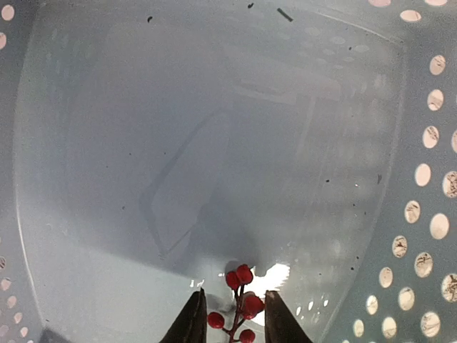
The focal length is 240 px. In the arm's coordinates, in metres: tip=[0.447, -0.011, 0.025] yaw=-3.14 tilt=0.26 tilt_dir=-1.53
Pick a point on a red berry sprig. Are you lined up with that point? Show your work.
Red berry sprig: pixel (250, 305)
Spot straight below the gripper: (235, 284)
Offset right in the image ≈ 0.007 m
Offset up in the image ≈ -0.011 m
Image right, in the arm's axes = (cos(yaw), sin(yaw)) = (cos(-3.14), sin(-3.14)) = (-1.000, -0.002)
Image up, in the arm's axes = (-sin(yaw), cos(yaw)) = (0.002, -1.000)
Move = offset right × image right + offset up × image up = 0.007 × (-1.000, -0.002) + (-0.011) × (0.002, -1.000) = (-0.007, 0.011) m
New position = tip + move = (0.447, -0.011) + (-0.007, 0.011) = (0.440, 0.000) m
Length of the move = √((-0.007)² + 0.011²) = 0.013 m
Lined up (within 0.02 m)? 0.013 < 0.02, so yes
